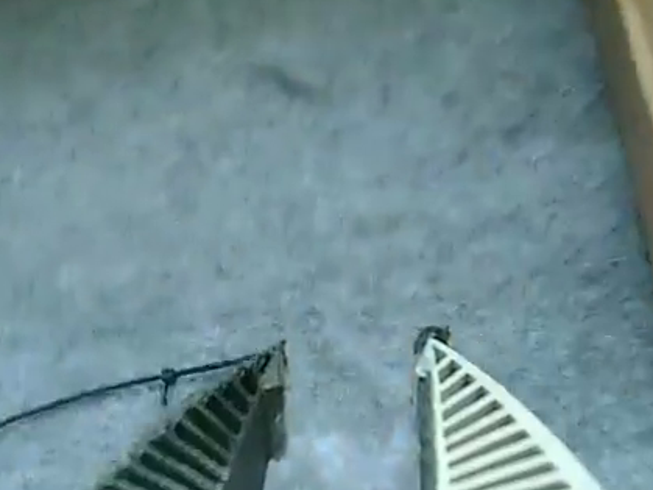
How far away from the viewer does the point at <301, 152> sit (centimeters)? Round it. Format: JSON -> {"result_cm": 28}
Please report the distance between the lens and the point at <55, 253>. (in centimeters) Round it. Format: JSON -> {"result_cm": 28}
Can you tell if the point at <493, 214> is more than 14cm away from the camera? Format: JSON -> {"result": true}
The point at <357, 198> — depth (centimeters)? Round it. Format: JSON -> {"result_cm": 26}
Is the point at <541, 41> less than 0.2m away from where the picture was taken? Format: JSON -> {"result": false}
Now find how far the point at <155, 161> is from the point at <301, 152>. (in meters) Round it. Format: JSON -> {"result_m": 0.06}
